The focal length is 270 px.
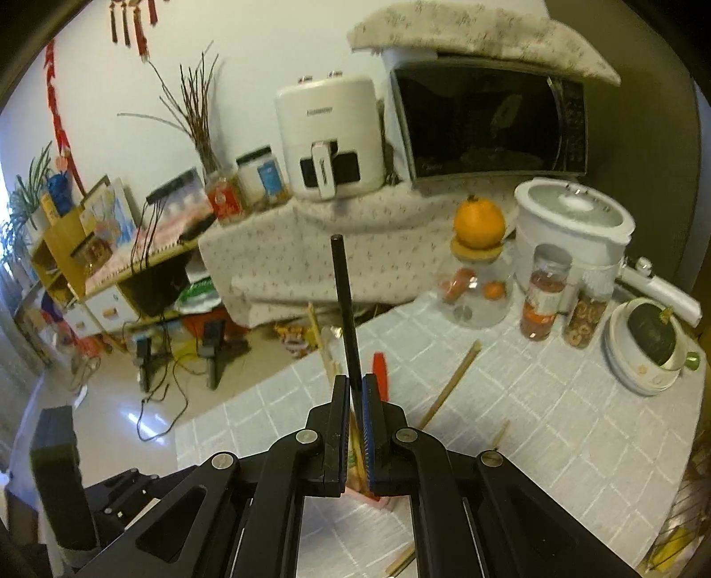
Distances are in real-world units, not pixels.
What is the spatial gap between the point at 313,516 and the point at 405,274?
1.803ft

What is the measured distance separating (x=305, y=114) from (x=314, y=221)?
0.821 feet

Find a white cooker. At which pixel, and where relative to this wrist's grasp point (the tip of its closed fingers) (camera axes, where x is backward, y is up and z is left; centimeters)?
[573,222], offset (-15.3, 16.5, -30.5)

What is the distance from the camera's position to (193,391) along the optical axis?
78.9 centimetres

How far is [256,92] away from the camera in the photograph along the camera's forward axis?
582 millimetres

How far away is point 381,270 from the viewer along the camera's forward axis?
0.665m

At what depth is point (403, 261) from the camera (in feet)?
2.136

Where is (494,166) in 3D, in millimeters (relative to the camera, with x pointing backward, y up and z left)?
(-454, 301, -283)

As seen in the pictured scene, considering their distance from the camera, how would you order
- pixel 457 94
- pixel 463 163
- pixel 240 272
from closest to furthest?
1. pixel 457 94
2. pixel 463 163
3. pixel 240 272

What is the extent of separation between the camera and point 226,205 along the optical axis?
587 millimetres

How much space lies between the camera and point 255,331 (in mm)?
948

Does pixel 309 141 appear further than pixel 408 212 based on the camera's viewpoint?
No

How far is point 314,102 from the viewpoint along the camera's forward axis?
0.431 metres

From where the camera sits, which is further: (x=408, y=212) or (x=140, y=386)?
(x=140, y=386)

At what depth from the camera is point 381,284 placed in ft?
2.186

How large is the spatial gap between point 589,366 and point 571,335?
0.060 m

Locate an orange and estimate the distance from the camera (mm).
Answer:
(479, 222), 334 mm

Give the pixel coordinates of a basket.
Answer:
(376, 497)

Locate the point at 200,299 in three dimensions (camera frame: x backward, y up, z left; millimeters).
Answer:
(-742, 41, 482)

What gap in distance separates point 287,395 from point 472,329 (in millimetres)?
316
